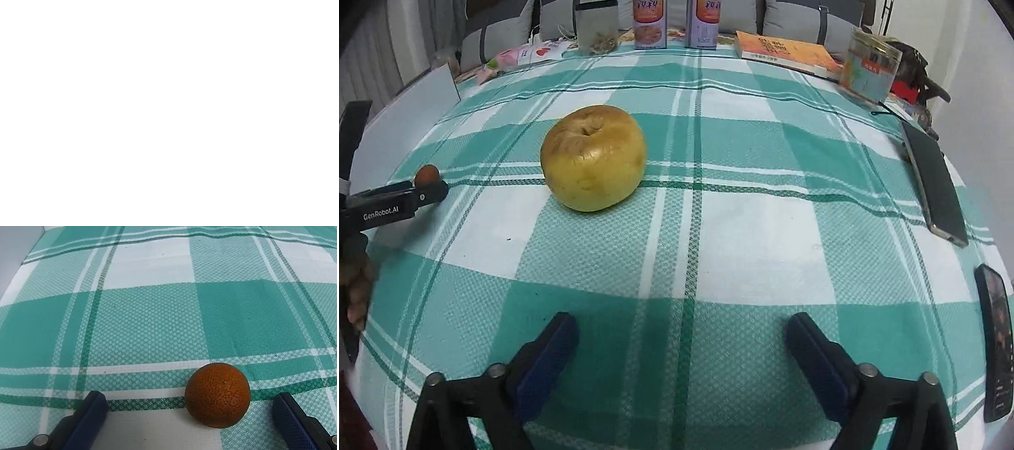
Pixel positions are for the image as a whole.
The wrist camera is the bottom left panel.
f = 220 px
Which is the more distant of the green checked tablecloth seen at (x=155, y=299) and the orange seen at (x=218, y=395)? green checked tablecloth
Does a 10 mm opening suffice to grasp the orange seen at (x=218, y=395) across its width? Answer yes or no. no
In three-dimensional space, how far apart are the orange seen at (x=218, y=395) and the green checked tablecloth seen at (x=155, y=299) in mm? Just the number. 95
